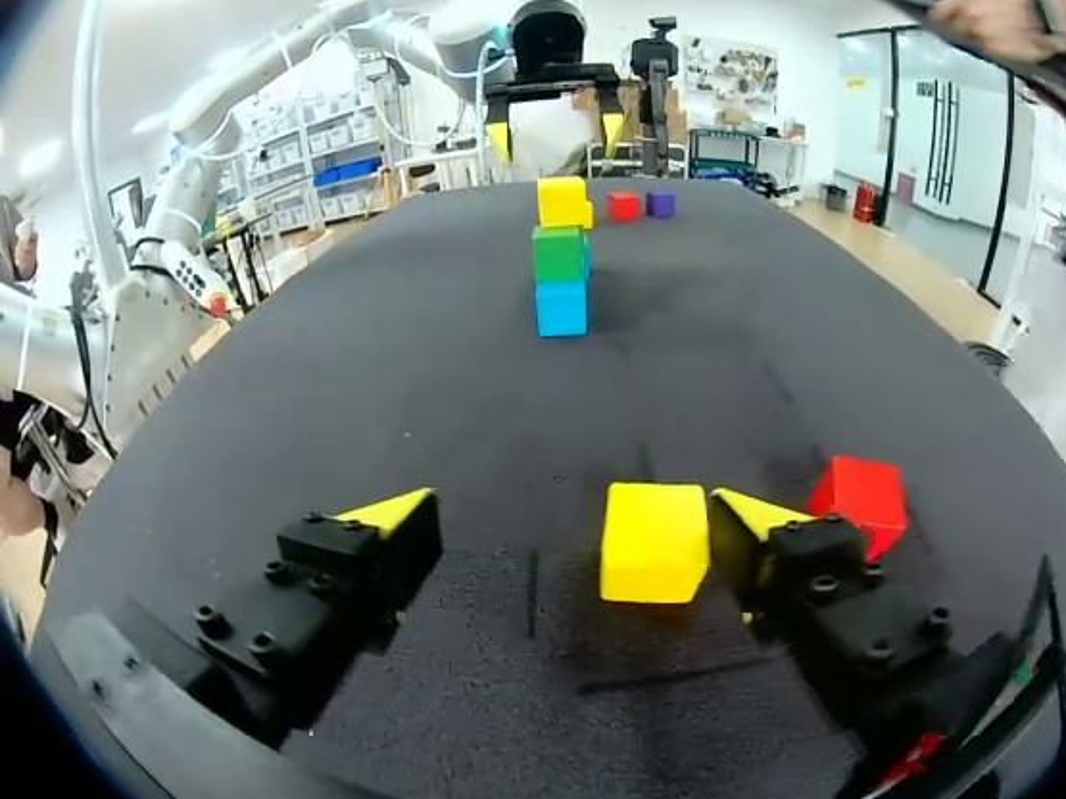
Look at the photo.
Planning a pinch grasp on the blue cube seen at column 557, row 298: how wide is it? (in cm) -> 3.1
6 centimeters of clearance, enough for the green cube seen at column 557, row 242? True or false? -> true
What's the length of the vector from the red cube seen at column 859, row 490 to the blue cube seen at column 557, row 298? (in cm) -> 19.2
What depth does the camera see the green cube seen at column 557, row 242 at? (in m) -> 0.243
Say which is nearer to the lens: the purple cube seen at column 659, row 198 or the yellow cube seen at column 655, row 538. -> yellow cube
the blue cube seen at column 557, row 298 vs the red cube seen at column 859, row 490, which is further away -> blue cube
